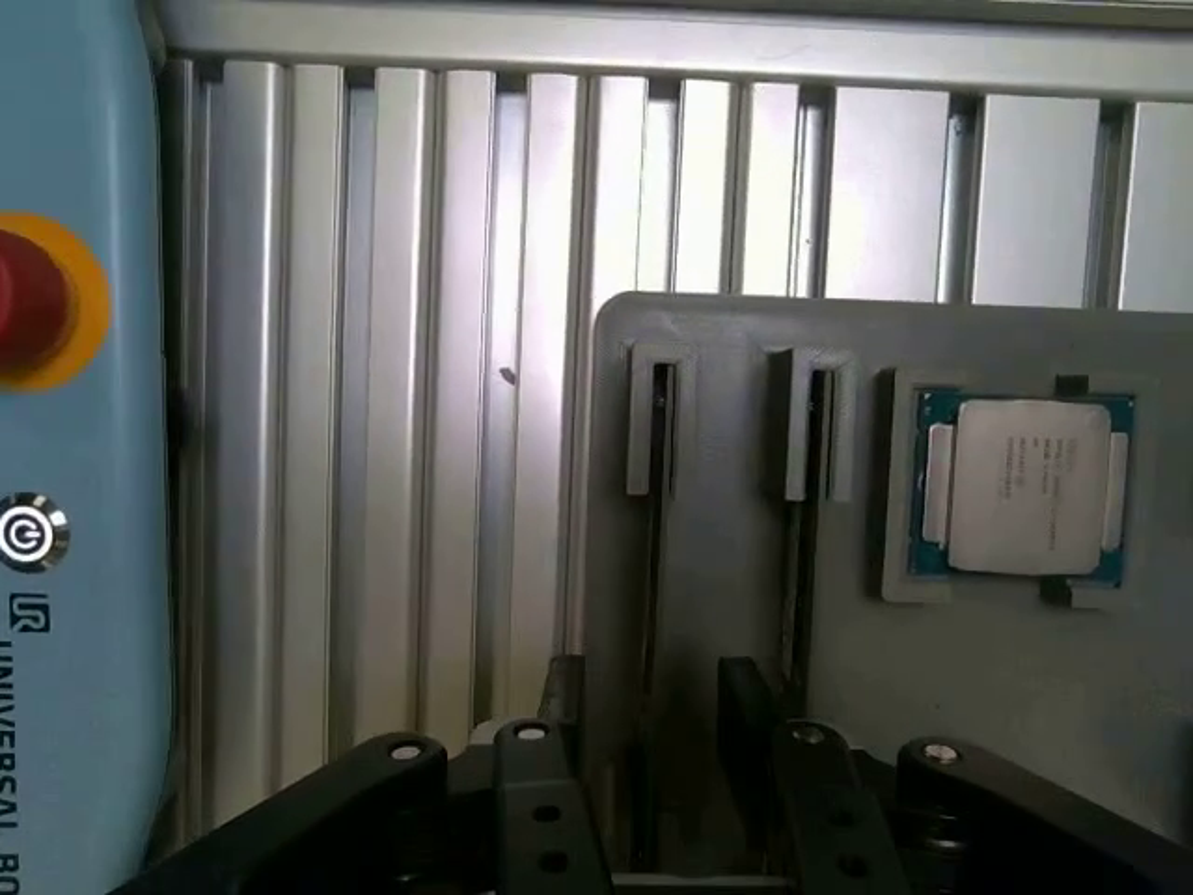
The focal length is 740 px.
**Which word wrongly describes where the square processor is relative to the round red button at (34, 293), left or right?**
left

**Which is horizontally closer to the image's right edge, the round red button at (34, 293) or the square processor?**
the square processor

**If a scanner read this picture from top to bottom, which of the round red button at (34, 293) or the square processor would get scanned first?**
the round red button

